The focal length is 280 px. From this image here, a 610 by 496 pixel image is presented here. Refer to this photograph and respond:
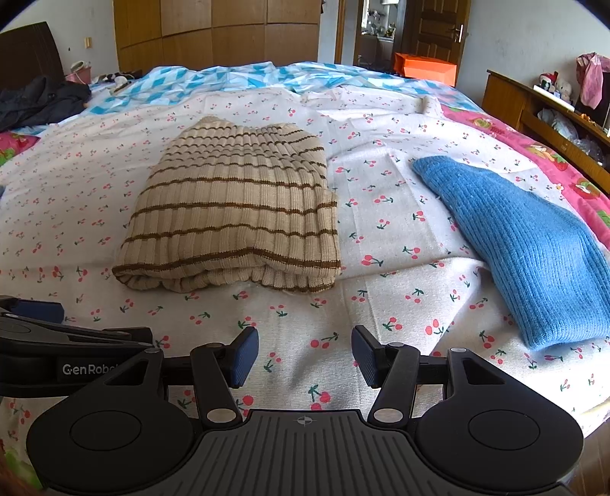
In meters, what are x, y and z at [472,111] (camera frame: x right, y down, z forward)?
(0.510, -0.463, 0.670)

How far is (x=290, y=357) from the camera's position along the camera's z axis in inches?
6.89

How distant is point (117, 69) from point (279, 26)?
141.8 centimetres

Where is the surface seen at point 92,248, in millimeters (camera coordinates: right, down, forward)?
(-215, -15, 228)

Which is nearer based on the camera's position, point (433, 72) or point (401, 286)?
point (401, 286)

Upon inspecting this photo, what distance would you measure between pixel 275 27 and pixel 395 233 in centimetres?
232.9

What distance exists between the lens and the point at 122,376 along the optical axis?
0.07 m

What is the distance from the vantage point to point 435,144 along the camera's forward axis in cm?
40.6

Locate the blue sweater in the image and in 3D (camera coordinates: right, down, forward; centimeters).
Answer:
[525, 259], at (17.3, -0.3, 17.5)

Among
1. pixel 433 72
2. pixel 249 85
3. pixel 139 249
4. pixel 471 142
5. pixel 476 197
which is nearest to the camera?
pixel 139 249

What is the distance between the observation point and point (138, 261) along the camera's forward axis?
7.53 inches

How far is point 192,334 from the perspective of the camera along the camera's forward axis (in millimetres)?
178

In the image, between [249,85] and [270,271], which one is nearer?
[270,271]

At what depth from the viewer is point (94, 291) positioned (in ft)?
0.68

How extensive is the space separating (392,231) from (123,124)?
0.63 meters

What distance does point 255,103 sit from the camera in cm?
47.9

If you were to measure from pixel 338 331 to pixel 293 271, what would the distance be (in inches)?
2.05

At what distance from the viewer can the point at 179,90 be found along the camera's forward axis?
2.287 feet

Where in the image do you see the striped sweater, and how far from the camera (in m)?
(233, 214), 0.215 m
